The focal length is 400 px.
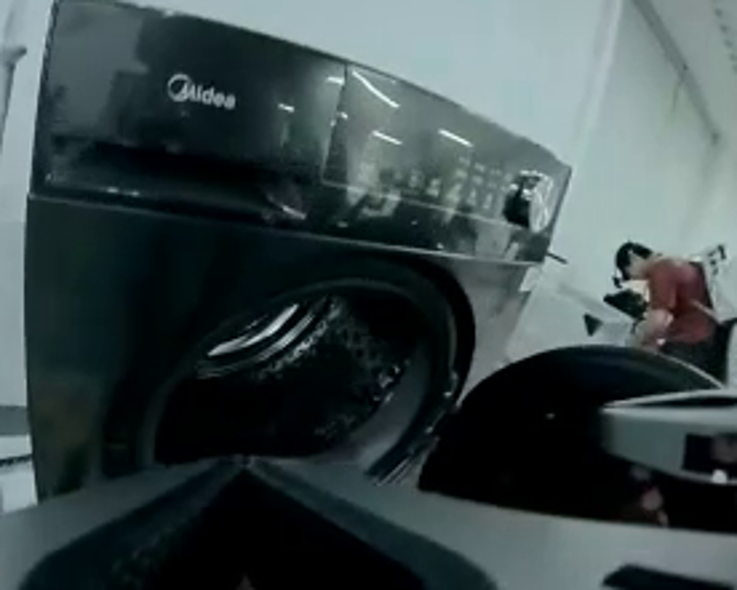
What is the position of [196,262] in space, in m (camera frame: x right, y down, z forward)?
(-0.124, -0.023, 0.275)

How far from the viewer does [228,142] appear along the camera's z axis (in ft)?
0.82

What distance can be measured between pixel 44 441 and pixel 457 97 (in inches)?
57.31

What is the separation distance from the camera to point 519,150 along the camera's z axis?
0.43m

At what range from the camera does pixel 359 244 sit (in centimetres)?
34.8

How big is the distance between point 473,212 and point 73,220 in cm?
36.4

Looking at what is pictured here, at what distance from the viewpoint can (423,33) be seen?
1.14m

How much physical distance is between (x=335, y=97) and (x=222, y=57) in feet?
0.29

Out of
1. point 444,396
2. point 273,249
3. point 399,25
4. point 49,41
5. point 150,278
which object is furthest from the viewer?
point 399,25

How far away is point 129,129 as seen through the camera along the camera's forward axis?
0.21 m

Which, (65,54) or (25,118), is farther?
(25,118)

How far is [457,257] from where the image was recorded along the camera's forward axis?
0.43m

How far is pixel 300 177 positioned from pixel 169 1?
80.2 centimetres

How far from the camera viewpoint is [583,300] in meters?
1.81

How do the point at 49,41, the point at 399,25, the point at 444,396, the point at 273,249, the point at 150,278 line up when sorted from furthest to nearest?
the point at 399,25
the point at 444,396
the point at 273,249
the point at 150,278
the point at 49,41

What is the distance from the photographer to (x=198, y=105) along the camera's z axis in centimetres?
23.0

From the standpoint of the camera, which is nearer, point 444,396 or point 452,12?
point 444,396

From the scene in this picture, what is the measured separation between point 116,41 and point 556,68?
74.11 inches

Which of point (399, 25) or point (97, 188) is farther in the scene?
point (399, 25)

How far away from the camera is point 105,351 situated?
270 mm

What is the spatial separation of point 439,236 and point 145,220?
0.888 feet

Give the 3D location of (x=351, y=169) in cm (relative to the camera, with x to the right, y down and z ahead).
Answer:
(-1.1, -9.8, 31.1)

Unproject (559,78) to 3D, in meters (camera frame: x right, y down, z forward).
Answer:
(0.868, -0.889, 1.636)
